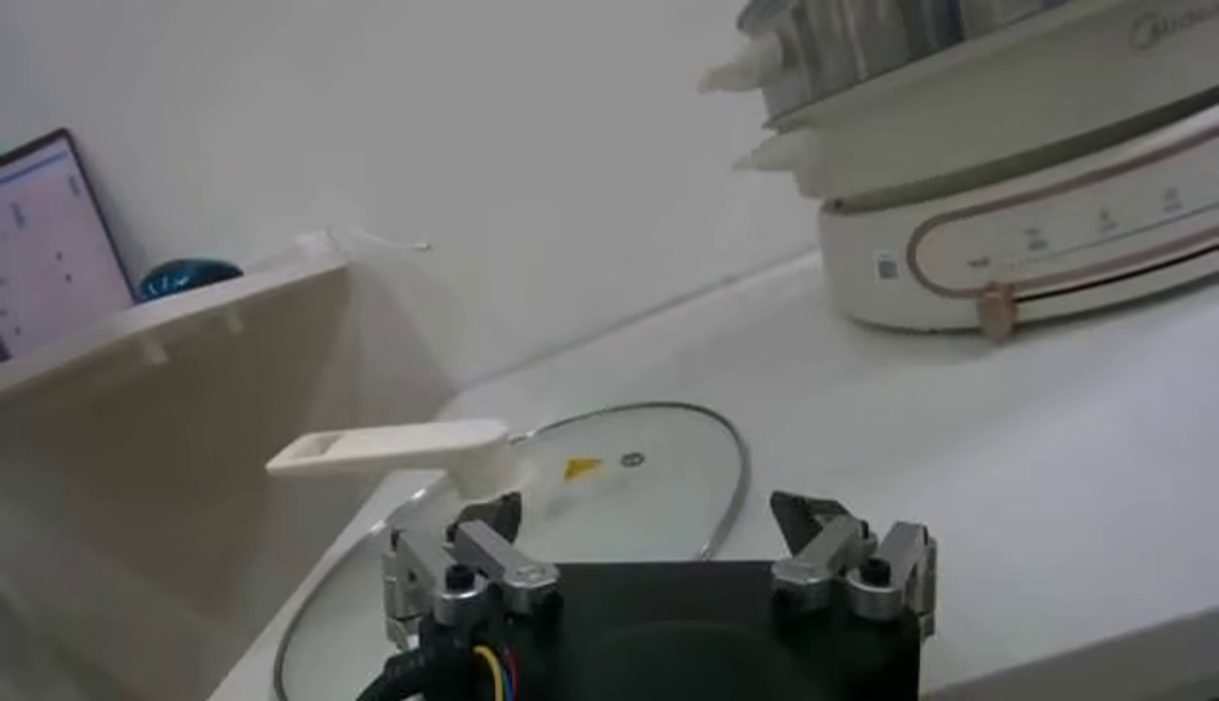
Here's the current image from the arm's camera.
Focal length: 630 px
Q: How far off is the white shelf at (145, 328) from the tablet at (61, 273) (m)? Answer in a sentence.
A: That's roughly 0.485 m.
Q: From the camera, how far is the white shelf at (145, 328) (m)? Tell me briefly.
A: 0.441 m or so.
